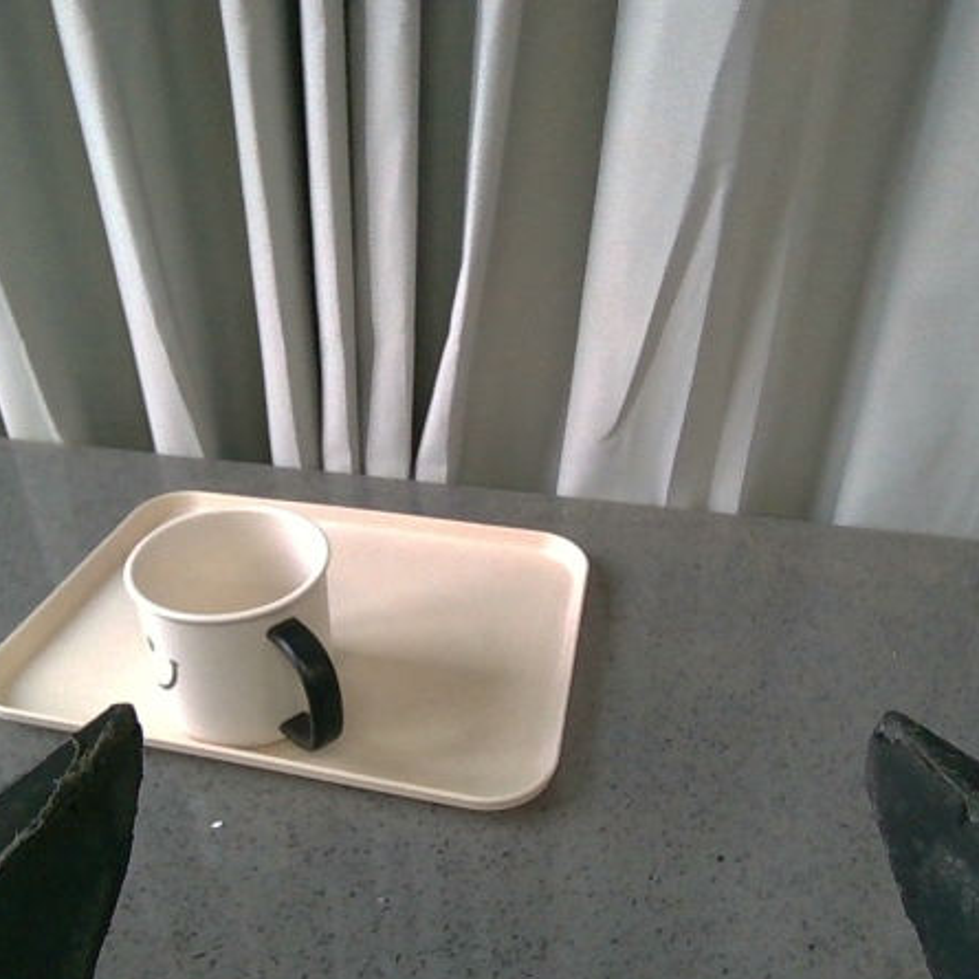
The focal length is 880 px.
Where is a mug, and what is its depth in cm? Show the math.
Position in the image: (225, 584)
Endpoints: (222, 511), (241, 744)
Size in pixels = √((241 - 222)² + (744 - 511)²) = 234 px
Physical size ≈ 11.8 cm
Depth = focal length × physical size / size in pixels = 880 × 11.8 / 234 = 44.4 cm
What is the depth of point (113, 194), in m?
0.580
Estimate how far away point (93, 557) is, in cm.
55.5
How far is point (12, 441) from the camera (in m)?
0.735
